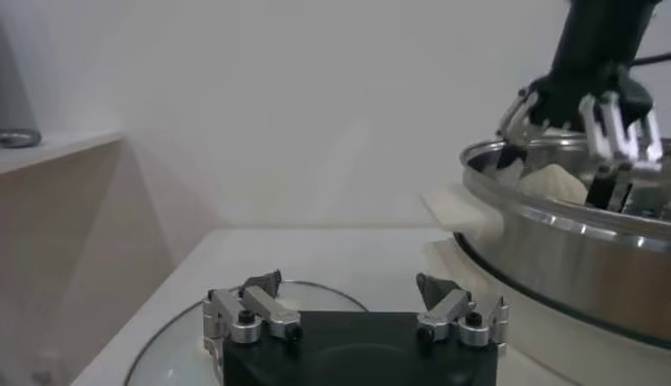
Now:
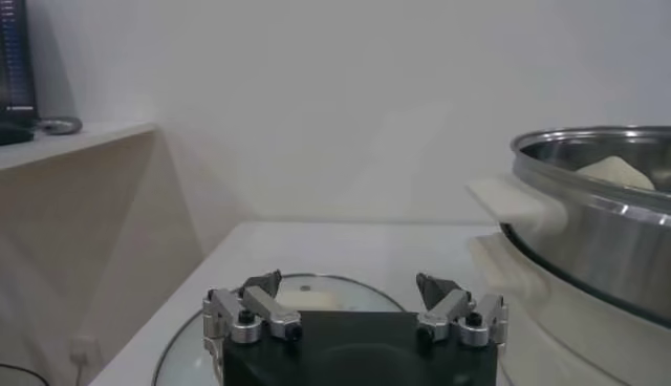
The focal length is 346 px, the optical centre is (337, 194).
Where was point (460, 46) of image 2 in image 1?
[421, 56]
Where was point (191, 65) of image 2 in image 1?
[155, 74]
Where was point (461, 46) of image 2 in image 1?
[422, 56]
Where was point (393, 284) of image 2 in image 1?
[361, 288]
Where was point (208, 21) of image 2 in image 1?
[171, 30]
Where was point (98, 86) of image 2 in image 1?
[57, 95]
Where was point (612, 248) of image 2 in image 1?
[543, 254]
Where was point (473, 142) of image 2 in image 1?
[436, 147]
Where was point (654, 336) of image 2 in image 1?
[578, 331]
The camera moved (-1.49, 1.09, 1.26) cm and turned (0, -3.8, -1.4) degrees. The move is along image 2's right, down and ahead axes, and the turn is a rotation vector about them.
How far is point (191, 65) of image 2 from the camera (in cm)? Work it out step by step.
Same point in image 1: (155, 74)
Lens distortion: small
With the camera's turn undone = (155, 74) rotated by (0, 3.8, 1.4) degrees = (186, 74)
Parallax in y = 74 - 65 = 9 px, too small to triangulate
Estimated depth: about 63.4 cm
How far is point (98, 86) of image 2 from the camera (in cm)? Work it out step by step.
Same point in image 1: (57, 95)
Lens distortion: small
With the camera's turn undone = (57, 95) rotated by (0, 3.8, 1.4) degrees = (95, 94)
Parallax in y = 94 - 86 = 8 px, too small to triangulate
Estimated depth: about 67.0 cm
